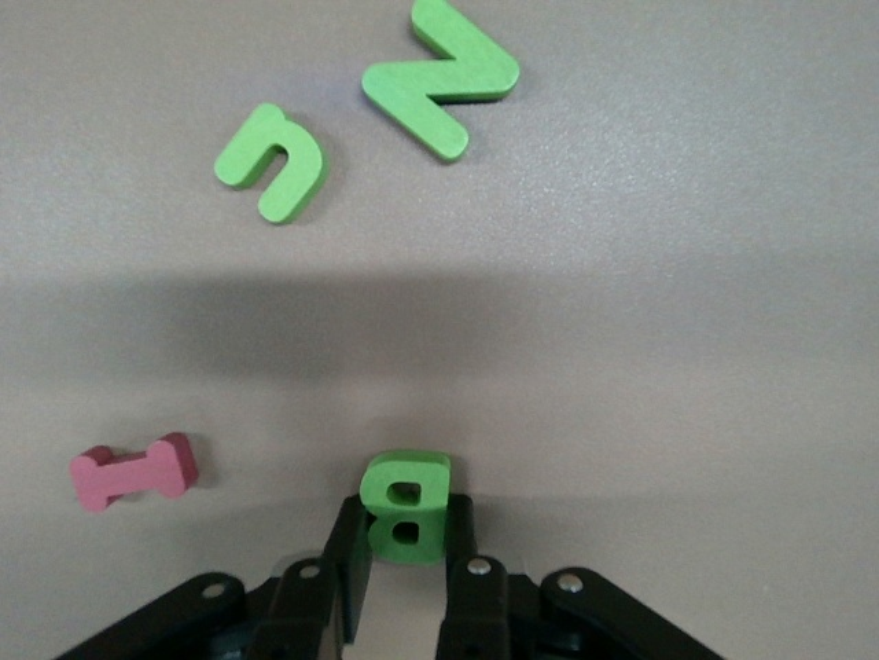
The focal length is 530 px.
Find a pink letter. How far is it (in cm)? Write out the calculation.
Position in the image: (133, 472)
Opposite edges: (73, 483), (196, 460)
Apparent size = sqrt((196 - 73)**2 + (483 - 460)**2) = 125 px
Actual size ~ 3.3 cm
Depth = focal length * actual size / apparent size = 530 * 3.3 / 125 = 14.0 cm
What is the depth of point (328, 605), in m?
0.105
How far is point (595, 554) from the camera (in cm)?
15.6
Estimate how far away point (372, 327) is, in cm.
14.7
